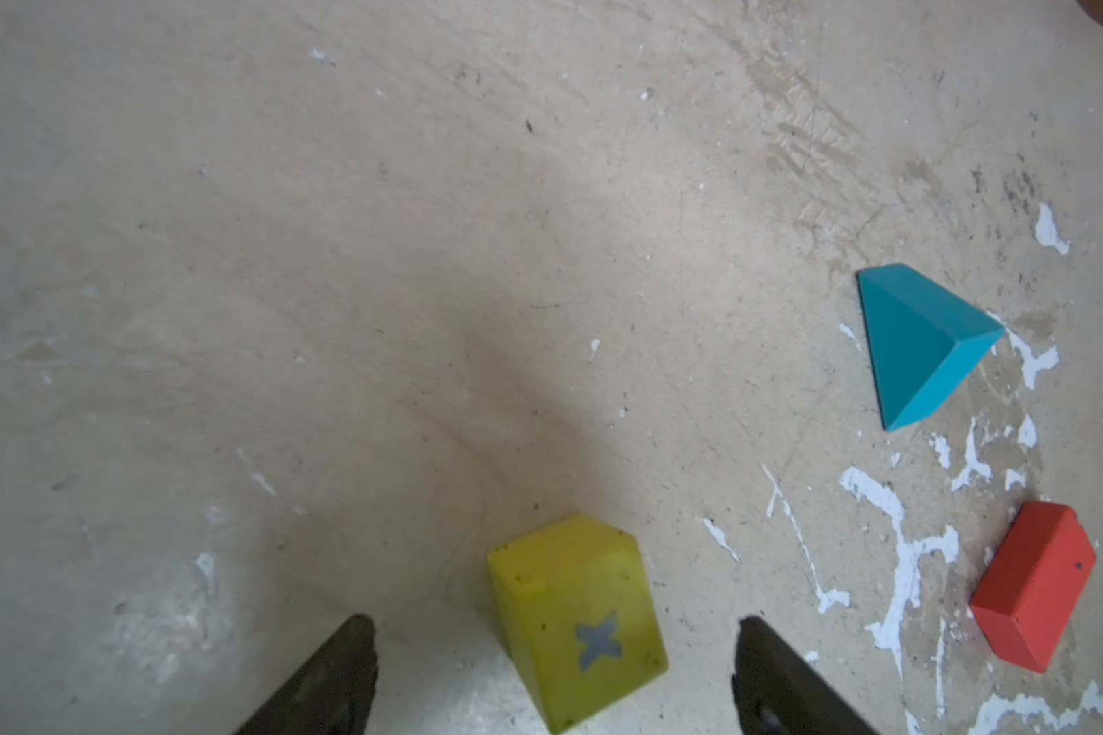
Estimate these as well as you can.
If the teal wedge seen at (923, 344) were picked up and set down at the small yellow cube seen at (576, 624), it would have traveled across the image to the left.
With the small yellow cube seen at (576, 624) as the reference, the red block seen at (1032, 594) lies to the right in the picture.
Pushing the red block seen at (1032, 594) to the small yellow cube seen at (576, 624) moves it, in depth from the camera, closer
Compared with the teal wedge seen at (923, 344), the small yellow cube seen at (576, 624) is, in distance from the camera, closer.
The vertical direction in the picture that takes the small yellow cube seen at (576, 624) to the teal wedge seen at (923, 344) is up.
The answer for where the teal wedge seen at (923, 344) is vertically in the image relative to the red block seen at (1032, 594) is up.
